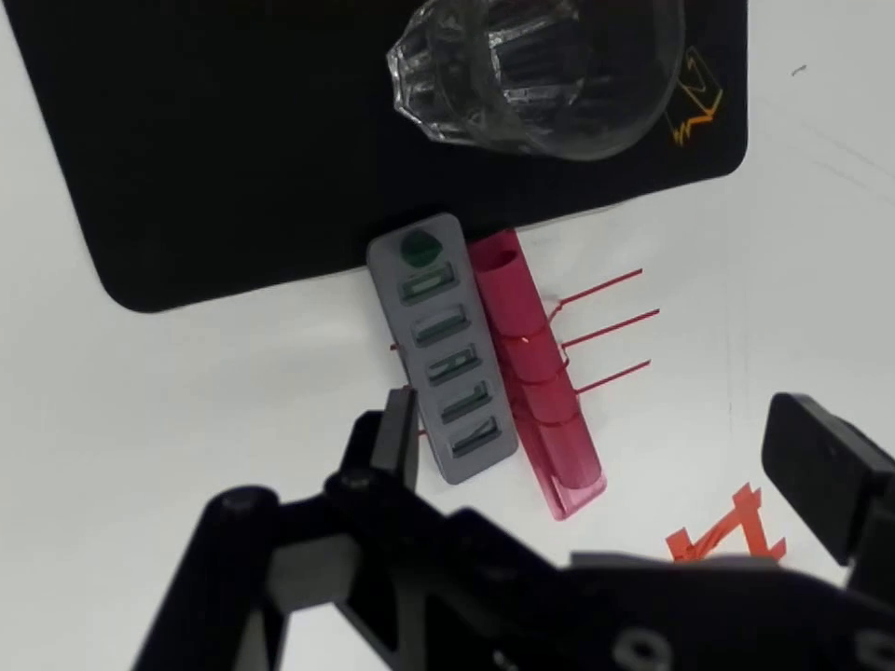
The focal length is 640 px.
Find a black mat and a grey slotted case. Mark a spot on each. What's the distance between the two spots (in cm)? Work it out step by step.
Black mat: at (231, 141), depth ≈ 27.9 cm
Grey slotted case: at (444, 349), depth ≈ 33.7 cm
Difference across the image ≈ 13.0 cm
Depth difference = 33.7 - 27.9 = 5.8 cm
Distance = √(difference across the image² + depth difference²) = √(13.0² + 5.8²) = 14.2 cm
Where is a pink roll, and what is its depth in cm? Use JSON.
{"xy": [533, 374], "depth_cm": 35.0}
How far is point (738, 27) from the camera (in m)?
0.38
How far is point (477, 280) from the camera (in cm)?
33.4
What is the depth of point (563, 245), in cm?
36.8
